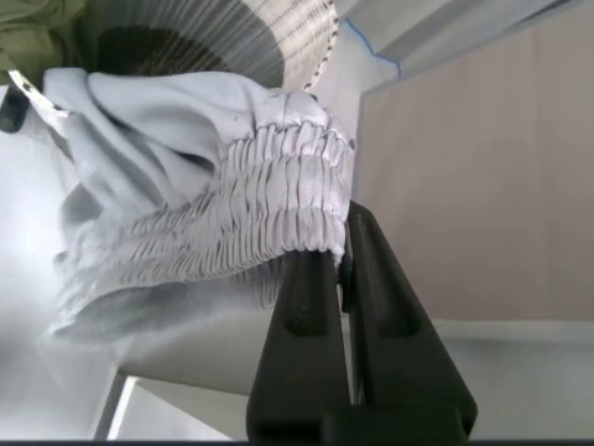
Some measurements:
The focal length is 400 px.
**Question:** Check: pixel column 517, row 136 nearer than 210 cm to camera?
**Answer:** Yes

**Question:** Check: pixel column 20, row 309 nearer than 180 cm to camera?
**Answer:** Yes

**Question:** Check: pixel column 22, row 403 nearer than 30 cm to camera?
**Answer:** No

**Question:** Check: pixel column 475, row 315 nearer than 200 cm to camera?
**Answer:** Yes

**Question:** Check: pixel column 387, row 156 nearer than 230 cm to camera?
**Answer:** Yes

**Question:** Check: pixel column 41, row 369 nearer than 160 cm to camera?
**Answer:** Yes

